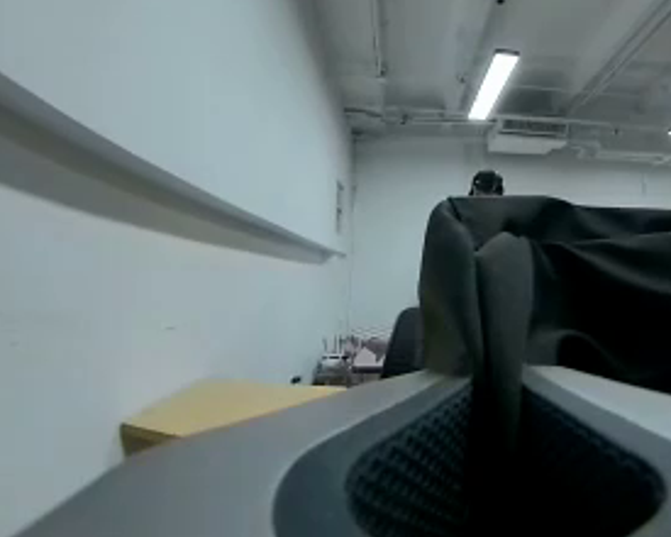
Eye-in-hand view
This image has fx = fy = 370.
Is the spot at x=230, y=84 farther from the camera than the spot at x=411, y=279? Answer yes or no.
No.

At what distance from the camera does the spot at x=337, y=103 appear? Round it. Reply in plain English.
It's about 3.5 meters away.

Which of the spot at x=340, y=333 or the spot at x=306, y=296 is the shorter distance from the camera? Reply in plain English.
The spot at x=306, y=296 is closer to the camera.

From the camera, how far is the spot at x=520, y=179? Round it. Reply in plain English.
It's about 4.2 meters away.

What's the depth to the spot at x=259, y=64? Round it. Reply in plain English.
Approximately 1.7 meters.

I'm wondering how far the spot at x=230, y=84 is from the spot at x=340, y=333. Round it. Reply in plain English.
It's about 3.3 meters.

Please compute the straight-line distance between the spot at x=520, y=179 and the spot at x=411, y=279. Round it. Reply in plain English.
Around 1.9 meters, point to point.

